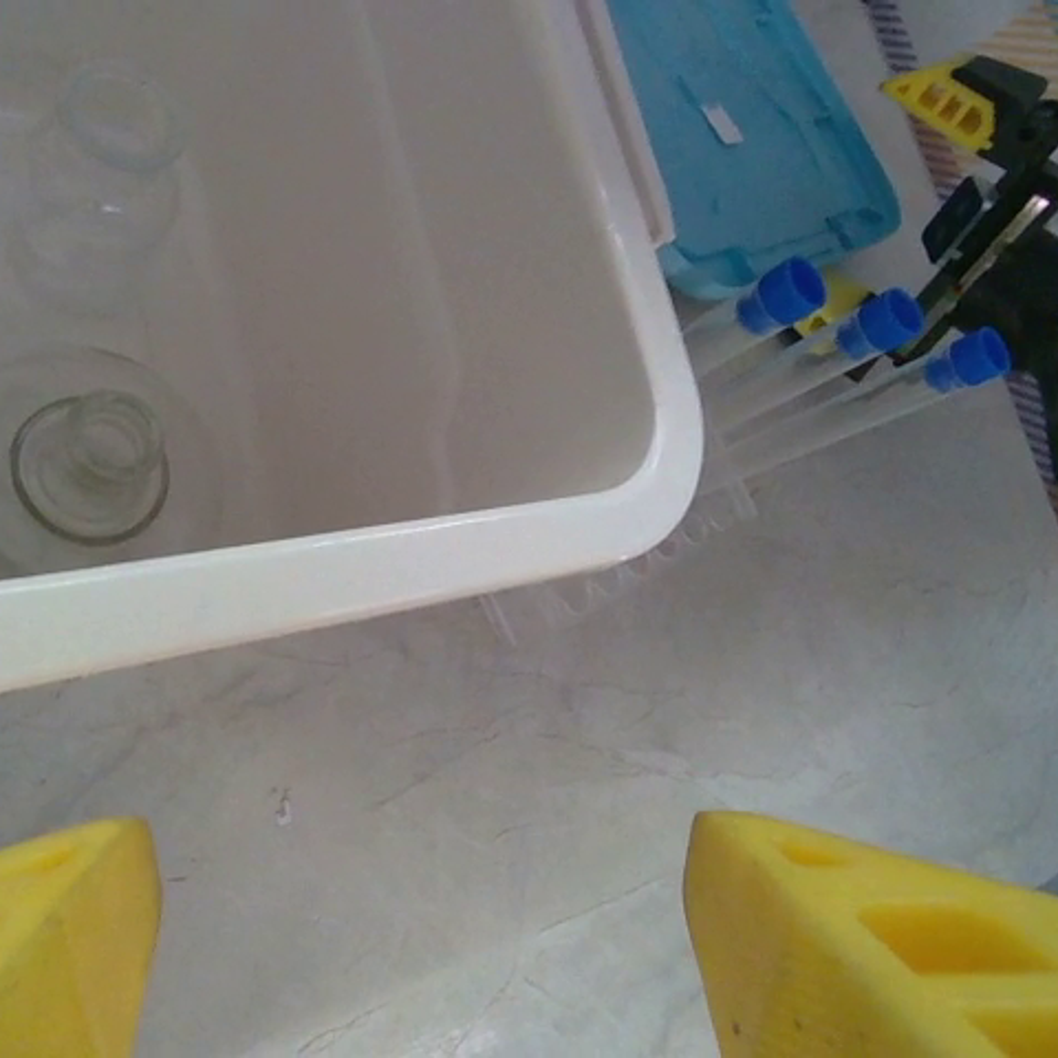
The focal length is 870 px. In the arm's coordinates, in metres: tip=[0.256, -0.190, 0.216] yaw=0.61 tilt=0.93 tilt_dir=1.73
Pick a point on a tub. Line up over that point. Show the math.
Tub: pixel (384, 563)
Where the gripper would land: (80, 853)
Error right in the image ≈ 0.008 m
Error up in the image ≈ 0.041 m
Image right, in the arm's axes = (cos(yaw), sin(yaw)) = (cos(0.61), sin(0.61)) = (0.820, 0.573)
Image up, in the arm's axes = (-sin(yaw), cos(yaw)) = (-0.573, 0.820)
Move = error right * image right + error up * image up = 0.008 * (0.820, 0.573) + 0.041 * (-0.573, 0.820) = (-0.017, 0.038) m
Target = tip + move = (0.256, -0.190) + (-0.017, 0.038) = (0.239, -0.152) m
Length of the move = sqrt((-0.017)^2 + 0.038^2) = 0.042 m
Already lined up (within 0.02 m)? 0.042 >= 0.02, so no
